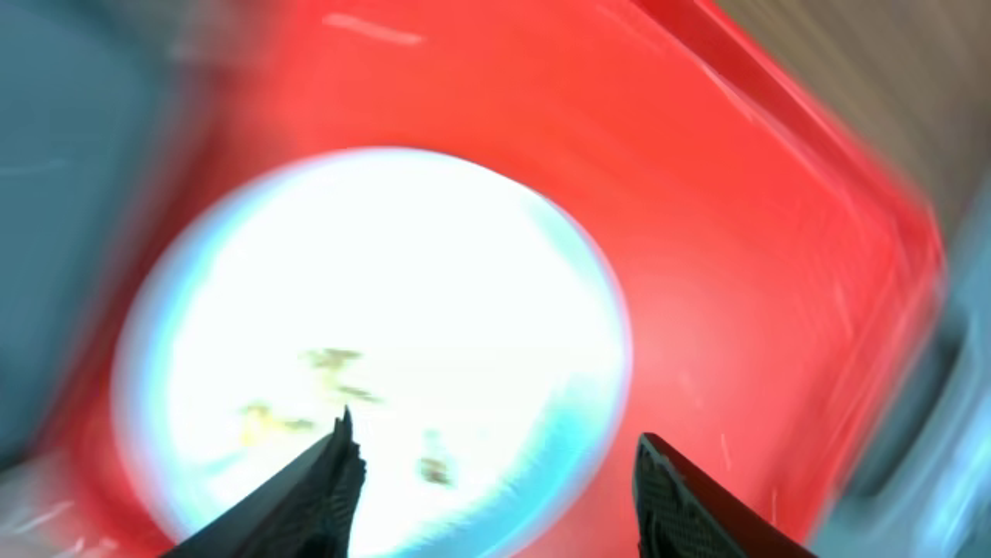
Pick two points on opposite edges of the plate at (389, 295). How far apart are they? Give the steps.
Real span ~ 21.6 cm
Edge pixels: (118, 353), (629, 353)
Span in the image = 629 - 118 = 511 px
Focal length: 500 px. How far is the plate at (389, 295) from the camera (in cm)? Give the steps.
Distance from the camera = focal length * real span / span in the image = 500 * 21.6 / 511 = 21.1 cm
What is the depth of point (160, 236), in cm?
17.0
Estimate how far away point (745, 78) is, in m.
0.239
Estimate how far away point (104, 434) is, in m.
0.174
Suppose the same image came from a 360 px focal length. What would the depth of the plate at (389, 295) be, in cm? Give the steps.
Distance from the camera = focal length * real span / span in the image = 360 * 21.6 / 511 = 15.2 cm
